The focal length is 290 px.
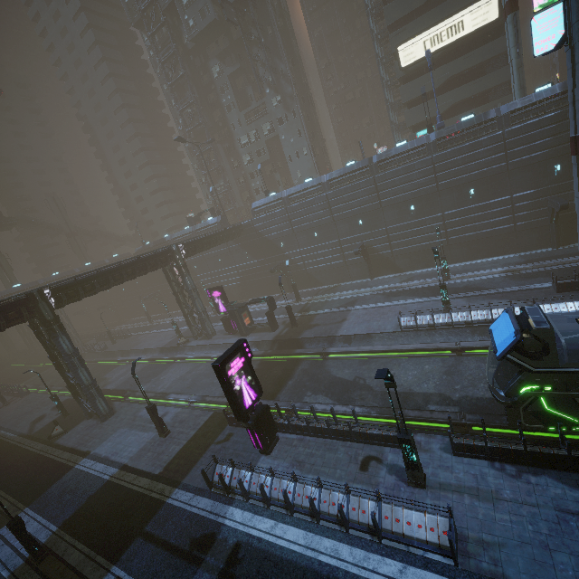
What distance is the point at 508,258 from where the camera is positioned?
2928 cm

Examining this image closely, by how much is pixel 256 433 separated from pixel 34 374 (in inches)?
2267

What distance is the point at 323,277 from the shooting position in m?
40.8

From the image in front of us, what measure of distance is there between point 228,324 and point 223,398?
12472 millimetres

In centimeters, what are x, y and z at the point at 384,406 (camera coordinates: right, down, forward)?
(573, 704, 1739)

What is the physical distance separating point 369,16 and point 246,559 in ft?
188

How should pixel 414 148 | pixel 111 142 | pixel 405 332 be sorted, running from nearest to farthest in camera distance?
pixel 405 332
pixel 414 148
pixel 111 142

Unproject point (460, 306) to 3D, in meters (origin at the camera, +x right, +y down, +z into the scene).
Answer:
(13.82, 1.36, 23.47)

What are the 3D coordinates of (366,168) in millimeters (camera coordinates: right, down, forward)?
(8892, -13885, 33281)

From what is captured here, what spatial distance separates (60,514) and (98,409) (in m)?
9.02

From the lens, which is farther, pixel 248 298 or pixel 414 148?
pixel 248 298

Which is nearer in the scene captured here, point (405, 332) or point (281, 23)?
point (405, 332)

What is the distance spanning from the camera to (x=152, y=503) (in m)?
14.8

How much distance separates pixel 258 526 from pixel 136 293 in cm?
5982

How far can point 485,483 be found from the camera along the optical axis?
10703 millimetres

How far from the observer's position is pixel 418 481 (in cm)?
1123

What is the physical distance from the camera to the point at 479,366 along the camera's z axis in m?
17.9

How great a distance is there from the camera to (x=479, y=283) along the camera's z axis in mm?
26094

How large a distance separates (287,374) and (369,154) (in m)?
60.8

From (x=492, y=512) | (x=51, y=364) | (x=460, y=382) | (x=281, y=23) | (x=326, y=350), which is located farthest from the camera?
(x=51, y=364)

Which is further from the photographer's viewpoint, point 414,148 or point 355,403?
point 414,148

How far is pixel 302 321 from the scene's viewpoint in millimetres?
31297

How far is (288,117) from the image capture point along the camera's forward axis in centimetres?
4825
